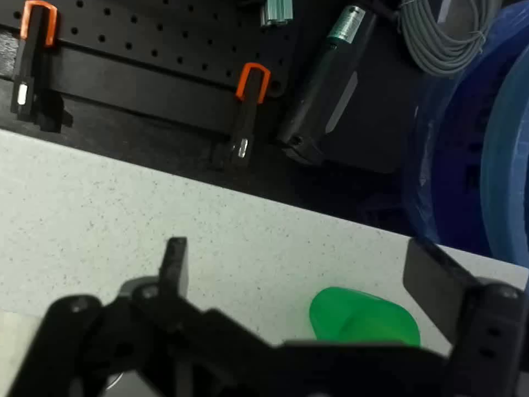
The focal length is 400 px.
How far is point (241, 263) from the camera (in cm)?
38.7
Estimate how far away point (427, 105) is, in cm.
60.6
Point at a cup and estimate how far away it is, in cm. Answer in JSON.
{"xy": [359, 315], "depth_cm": 31.9}
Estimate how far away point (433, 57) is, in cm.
45.6
